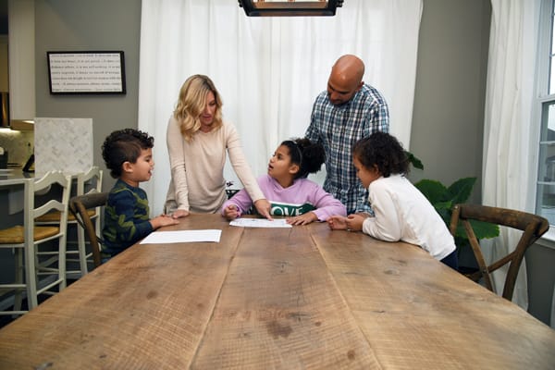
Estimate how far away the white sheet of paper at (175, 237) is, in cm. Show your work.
Edge pixels: (145, 237), (220, 235)
True span ≈ 25.6 cm
Span in the image = √((220 − 145)² + (237 − 235)²) = 75 px
Focal length ≈ 370 px
Distance from the camera = focal length × true span / span in the image = 370 × 25.6 / 75 = 126.3 cm
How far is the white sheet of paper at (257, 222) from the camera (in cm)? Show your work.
Edge pixels: (229, 223), (291, 224)
True span ≈ 25.9 cm
Span in the image = √((291 − 229)² + (224 − 223)²) = 62 px
Distance from the camera = focal length × true span / span in the image = 370 × 25.9 / 62 = 154.6 cm
